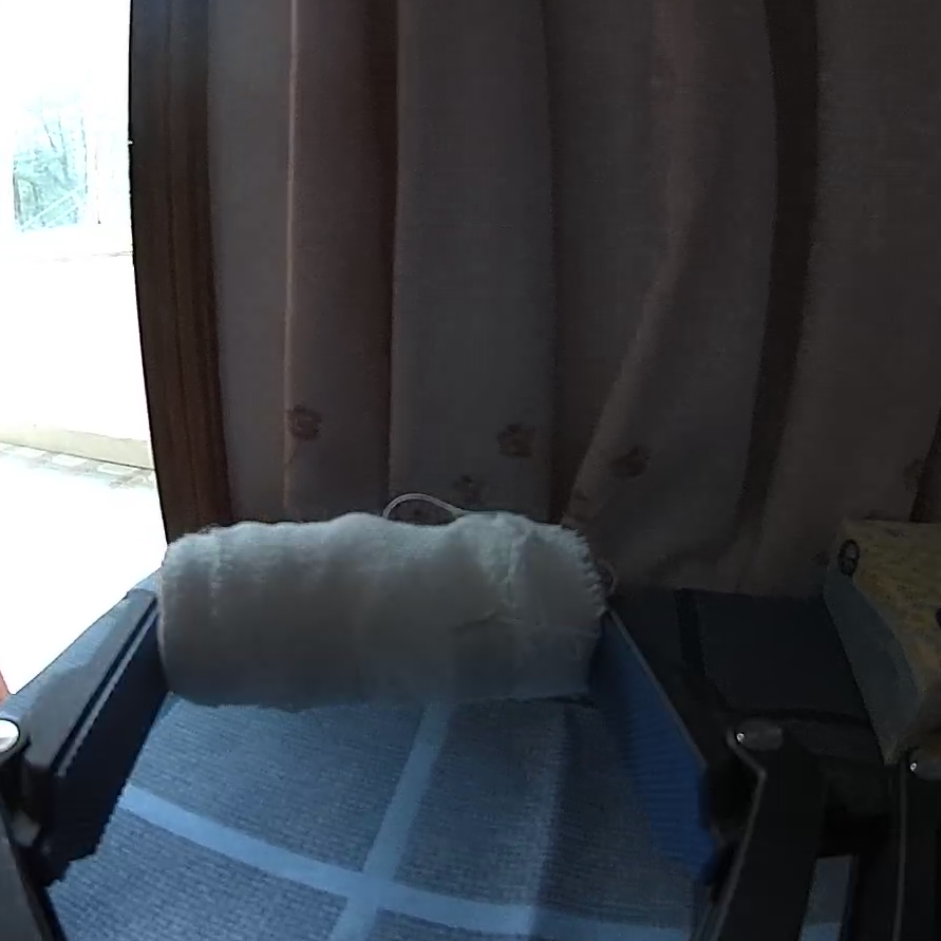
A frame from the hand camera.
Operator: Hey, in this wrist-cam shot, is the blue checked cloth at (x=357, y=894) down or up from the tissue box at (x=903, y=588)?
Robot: down
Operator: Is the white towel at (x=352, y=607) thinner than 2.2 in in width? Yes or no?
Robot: yes
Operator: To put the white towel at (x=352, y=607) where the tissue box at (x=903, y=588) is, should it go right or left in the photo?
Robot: right
